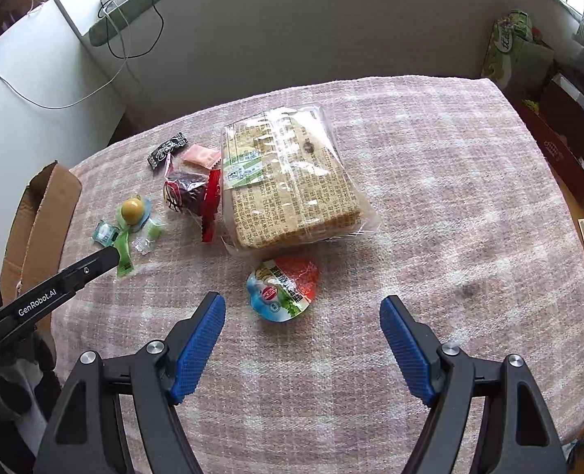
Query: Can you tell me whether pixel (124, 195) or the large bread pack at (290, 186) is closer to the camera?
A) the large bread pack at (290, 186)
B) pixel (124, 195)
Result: A) the large bread pack at (290, 186)
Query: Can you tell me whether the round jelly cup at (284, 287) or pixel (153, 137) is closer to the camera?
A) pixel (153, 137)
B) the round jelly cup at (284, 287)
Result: B) the round jelly cup at (284, 287)
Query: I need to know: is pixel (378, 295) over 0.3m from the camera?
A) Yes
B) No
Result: B) No
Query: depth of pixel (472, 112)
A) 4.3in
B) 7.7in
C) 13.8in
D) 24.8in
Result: B) 7.7in
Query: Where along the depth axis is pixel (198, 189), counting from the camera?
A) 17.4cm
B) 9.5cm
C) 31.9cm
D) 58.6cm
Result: A) 17.4cm
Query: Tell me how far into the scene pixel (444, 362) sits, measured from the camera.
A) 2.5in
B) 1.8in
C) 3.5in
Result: A) 2.5in
